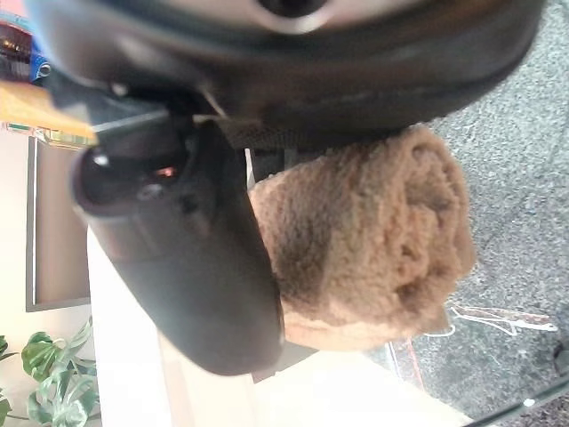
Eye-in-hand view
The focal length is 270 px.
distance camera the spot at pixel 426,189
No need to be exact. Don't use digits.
Eight centimetres
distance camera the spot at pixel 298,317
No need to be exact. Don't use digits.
Eight centimetres
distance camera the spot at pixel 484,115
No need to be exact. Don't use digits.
Thirty-nine centimetres
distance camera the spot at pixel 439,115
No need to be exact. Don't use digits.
Six centimetres
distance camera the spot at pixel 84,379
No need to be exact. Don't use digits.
Ninety-one centimetres
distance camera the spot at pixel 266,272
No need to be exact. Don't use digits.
Seven centimetres
